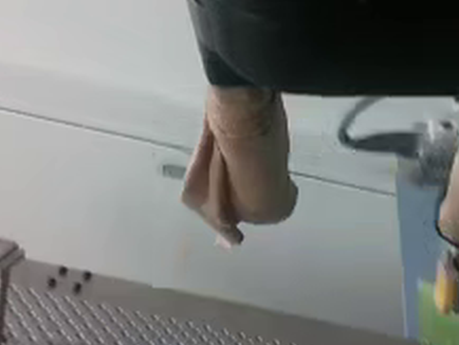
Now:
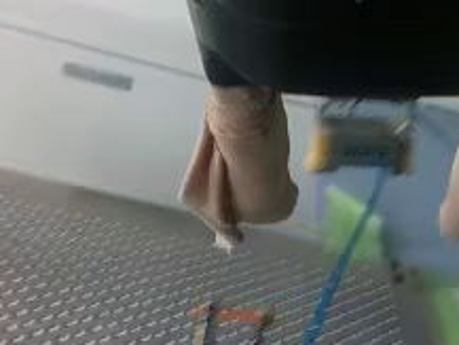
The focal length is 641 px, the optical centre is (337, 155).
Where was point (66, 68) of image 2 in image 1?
[163, 170]
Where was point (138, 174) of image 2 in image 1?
[225, 263]
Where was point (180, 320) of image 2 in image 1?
out of view
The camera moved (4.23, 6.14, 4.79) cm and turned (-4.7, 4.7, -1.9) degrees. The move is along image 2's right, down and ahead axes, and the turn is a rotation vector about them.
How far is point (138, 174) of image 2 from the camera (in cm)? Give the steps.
Match in image 1: (225, 263)
Lens distortion: small
Without the rotation = (225, 263) rotated by (4.7, -4.7, 1.9) degrees = (169, 206)
Parallax in y = 206 − 174 = 32 px
Pixels from centre = 206 − 155 = 51 px
Depth = (focal length × move down − pixels from centre × move ahead) ÷ parallax = (641 × 6.14 − 51 × 4.79) ÷ 32 = (3935.74 − 244.29) ÷ 32 = 3691.45 ÷ 32 = 115.4 cm
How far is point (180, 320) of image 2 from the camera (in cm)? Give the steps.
Match in image 1: out of view, so can't triangulate
Estimated depth ≈ 59.3 cm
